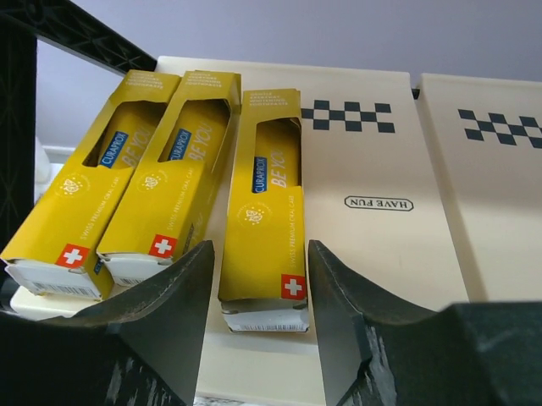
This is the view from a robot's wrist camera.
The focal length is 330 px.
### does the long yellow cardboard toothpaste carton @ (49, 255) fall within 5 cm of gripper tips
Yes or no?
no

